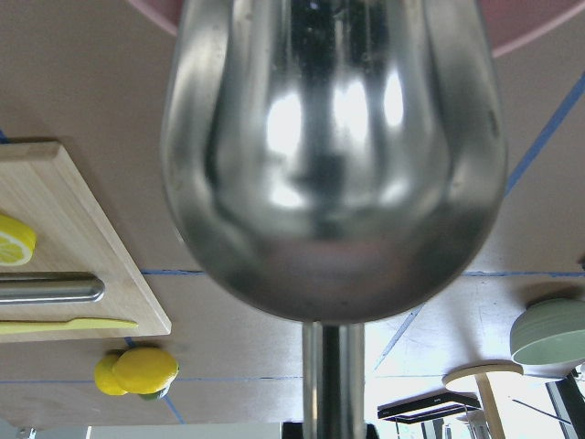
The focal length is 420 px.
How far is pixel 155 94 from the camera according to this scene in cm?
27.0

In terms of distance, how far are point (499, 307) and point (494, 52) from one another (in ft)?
1.637

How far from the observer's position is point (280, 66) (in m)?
0.089

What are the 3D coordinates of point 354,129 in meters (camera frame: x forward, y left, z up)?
(0.090, -0.013, 0.019)

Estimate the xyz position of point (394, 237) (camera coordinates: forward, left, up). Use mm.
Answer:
(96, -23, -4)

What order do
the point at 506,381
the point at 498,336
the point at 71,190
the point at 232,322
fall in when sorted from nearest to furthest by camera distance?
the point at 71,190 → the point at 232,322 → the point at 498,336 → the point at 506,381

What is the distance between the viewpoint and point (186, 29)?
103 mm

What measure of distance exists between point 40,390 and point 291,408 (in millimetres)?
526

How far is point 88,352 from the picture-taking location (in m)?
0.645

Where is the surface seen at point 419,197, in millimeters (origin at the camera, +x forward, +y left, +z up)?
(95, -28, 5)

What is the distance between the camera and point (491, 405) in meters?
0.804

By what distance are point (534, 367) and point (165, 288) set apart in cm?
71.1

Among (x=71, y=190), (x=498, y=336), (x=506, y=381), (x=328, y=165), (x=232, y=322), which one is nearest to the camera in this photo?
(x=328, y=165)

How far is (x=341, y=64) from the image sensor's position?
88 mm

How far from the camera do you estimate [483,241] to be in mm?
111

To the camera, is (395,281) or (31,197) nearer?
(395,281)

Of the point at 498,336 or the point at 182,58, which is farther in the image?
the point at 498,336

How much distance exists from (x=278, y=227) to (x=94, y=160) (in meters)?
0.270

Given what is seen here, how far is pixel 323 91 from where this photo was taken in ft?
0.291

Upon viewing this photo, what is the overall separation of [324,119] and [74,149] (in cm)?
27.5

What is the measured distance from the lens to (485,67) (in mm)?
100

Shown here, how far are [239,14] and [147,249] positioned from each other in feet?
1.180

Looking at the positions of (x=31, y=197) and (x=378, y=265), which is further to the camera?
(x=31, y=197)
